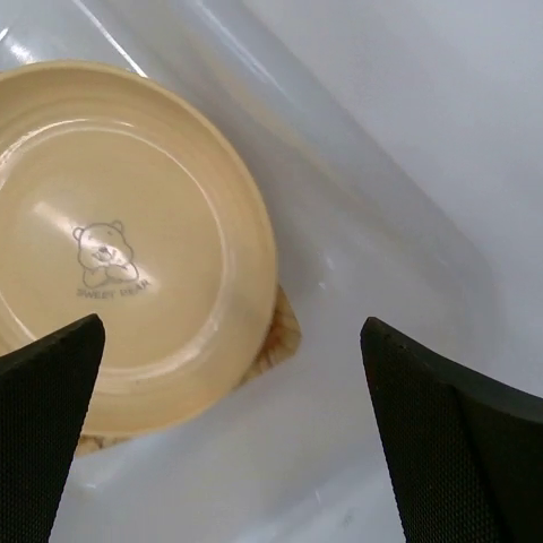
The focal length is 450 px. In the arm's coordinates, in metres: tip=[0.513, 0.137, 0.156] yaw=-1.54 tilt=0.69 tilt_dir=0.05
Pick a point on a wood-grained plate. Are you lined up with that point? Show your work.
Wood-grained plate: pixel (278, 334)
Spot straight below the gripper: (241, 272)
Gap right in the picture ≈ 0.022 m
Gap up in the picture ≈ -0.040 m
Picture right, in the arm's axes = (cos(yaw), sin(yaw)) = (cos(-1.54), sin(-1.54)) = (0.031, -1.000)
Picture up, in the arm's axes = (-sin(yaw), cos(yaw)) = (1.000, 0.031)
Move = gap right * picture right + gap up * picture up = 0.022 * (0.031, -1.000) + (-0.040) * (1.000, 0.031) = (-0.039, -0.023) m
New position = tip + move = (0.513, 0.137) + (-0.039, -0.023) = (0.474, 0.114) m
Length of the move = sqrt((-0.039)^2 + (-0.023)^2) = 0.045 m
Lined up (within 0.02 m)? 0.045 >= 0.02, so no
